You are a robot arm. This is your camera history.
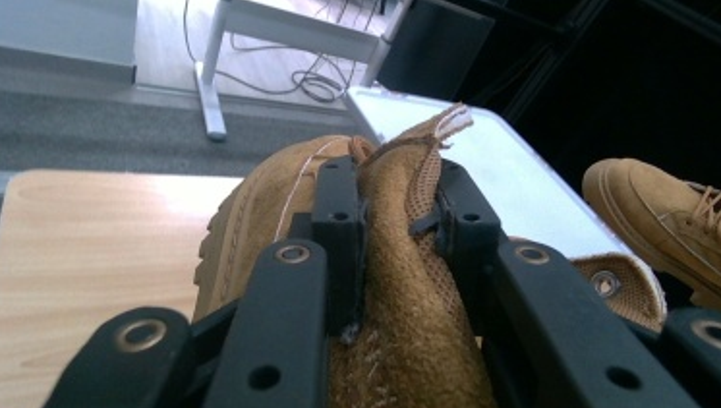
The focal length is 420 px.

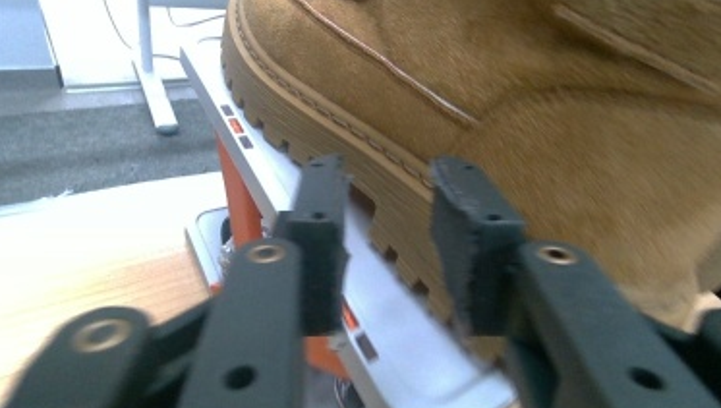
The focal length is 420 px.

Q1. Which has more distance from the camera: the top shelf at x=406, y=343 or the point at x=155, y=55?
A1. point at x=155, y=55

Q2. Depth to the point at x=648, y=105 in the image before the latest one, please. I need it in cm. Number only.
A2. 129

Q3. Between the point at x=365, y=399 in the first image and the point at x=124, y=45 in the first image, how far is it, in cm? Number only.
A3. 171

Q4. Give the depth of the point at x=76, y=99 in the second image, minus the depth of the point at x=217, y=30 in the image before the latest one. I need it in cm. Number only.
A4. -24

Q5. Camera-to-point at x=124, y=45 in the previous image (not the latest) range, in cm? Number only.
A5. 145

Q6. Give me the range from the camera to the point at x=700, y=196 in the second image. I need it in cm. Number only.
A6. 12

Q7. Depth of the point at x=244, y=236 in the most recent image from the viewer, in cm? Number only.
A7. 21

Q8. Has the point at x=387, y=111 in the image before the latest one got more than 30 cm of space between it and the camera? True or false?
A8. True.

